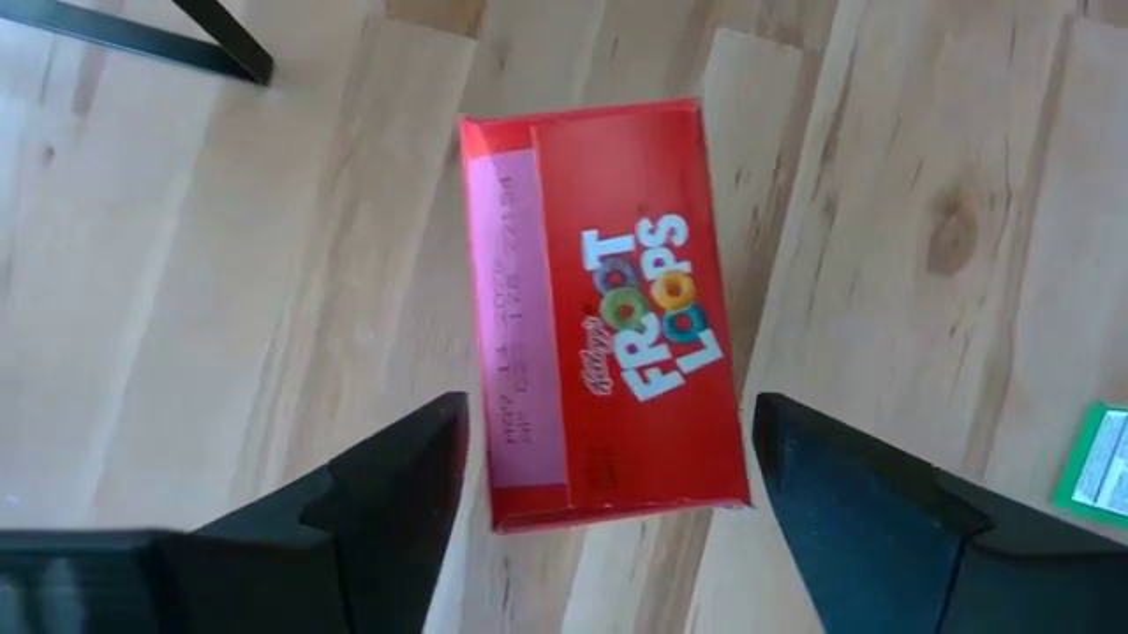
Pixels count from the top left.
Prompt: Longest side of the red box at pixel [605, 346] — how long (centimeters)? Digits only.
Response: 6.8

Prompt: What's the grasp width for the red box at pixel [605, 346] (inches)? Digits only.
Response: 1.6

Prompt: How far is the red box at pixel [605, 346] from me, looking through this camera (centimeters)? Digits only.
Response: 9.3

